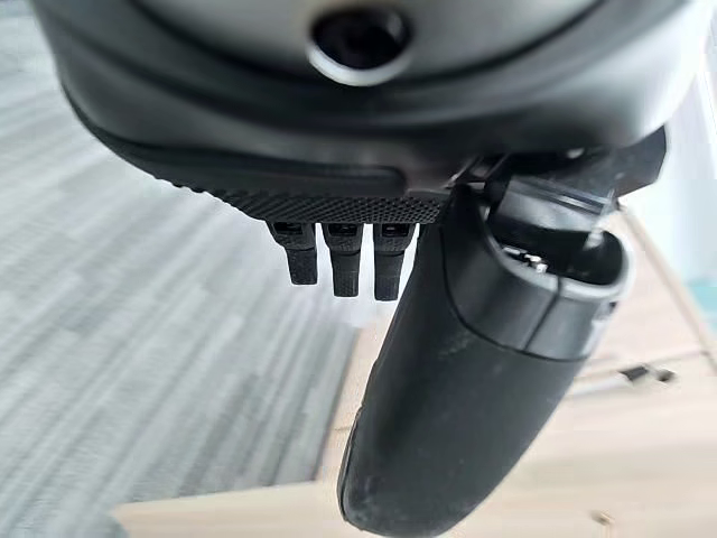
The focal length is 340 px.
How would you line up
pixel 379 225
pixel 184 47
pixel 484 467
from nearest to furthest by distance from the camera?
pixel 184 47
pixel 484 467
pixel 379 225

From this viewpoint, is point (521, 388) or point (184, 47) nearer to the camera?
point (184, 47)

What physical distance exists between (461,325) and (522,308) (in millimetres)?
13

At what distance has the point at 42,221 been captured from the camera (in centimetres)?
61.7

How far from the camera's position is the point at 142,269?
72.4 centimetres

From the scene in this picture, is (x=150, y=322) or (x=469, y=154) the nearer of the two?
(x=469, y=154)

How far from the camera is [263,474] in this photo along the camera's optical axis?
2.484 feet

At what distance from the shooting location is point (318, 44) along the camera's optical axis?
4.6 cm

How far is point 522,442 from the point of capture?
3.34 inches

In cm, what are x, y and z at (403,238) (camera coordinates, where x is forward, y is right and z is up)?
(13.4, 1.2, 1.7)

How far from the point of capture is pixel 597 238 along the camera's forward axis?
0.065 meters

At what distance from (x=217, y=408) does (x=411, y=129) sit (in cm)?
81.6

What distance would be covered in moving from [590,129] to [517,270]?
0.082 feet

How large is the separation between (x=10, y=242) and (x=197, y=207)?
36.9 centimetres

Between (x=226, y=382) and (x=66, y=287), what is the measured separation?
348 mm

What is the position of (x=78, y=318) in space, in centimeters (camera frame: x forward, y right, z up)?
(59.8, -52.2, -6.5)

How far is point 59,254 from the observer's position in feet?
2.024

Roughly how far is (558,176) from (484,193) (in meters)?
0.013

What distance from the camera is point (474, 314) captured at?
69mm

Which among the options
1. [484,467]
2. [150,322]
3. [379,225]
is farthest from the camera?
[150,322]

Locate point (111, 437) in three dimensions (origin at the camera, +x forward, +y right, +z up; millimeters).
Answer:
(567, -441, -260)

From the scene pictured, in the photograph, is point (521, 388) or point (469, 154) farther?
point (521, 388)

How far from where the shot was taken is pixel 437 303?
2.88 inches
